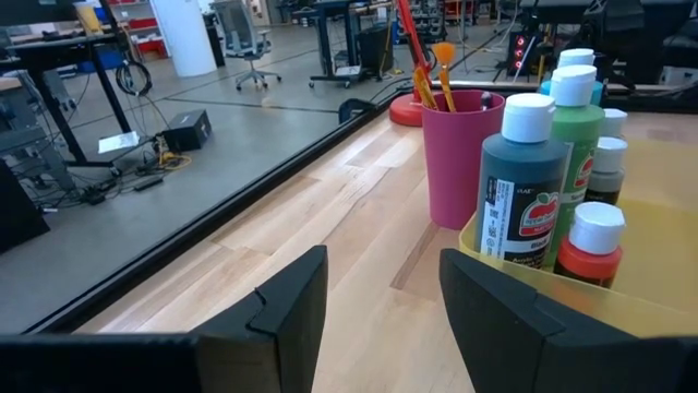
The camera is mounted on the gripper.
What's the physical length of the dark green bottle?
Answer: ~4 inches.
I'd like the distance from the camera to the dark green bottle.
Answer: ~8 inches.
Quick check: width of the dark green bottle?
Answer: ~2 inches.
